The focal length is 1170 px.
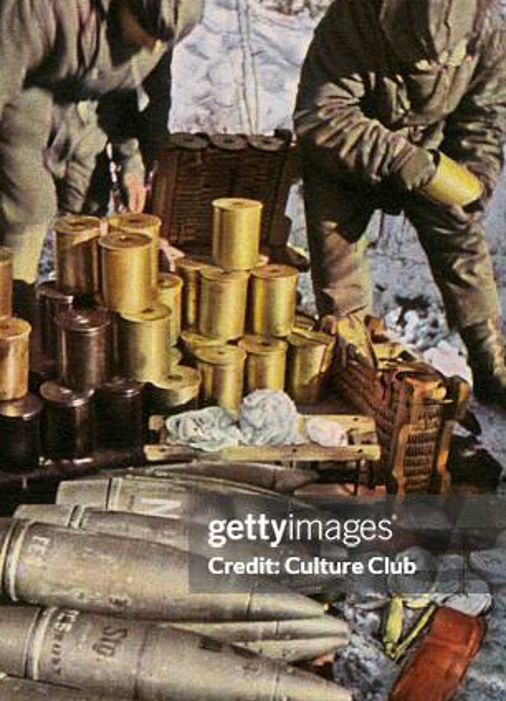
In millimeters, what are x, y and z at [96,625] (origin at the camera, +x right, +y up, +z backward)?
(-442, -780, -3294)

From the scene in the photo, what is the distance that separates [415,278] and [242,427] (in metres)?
0.98

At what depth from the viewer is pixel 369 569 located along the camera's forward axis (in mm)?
4267

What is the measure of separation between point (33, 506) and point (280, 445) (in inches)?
37.4

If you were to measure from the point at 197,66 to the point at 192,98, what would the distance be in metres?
0.14

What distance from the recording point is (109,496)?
3.79 m

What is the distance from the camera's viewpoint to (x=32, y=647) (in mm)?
3230

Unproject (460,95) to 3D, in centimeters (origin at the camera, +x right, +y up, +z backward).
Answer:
(77, 94, -435)

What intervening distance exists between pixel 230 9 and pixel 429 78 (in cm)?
76

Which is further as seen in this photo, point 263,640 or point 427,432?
point 427,432

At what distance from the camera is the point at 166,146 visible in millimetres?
4471

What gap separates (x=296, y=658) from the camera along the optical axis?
11.7 feet

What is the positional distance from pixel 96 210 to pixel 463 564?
1.97m

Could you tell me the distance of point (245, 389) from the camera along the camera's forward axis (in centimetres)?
458

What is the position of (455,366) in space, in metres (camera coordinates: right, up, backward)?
(0.81, -0.06, -4.69)

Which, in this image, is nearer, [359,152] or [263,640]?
[263,640]

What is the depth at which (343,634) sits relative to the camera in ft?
11.8

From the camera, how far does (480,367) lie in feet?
15.3

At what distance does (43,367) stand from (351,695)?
1763mm

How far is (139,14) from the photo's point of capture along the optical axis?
163 inches
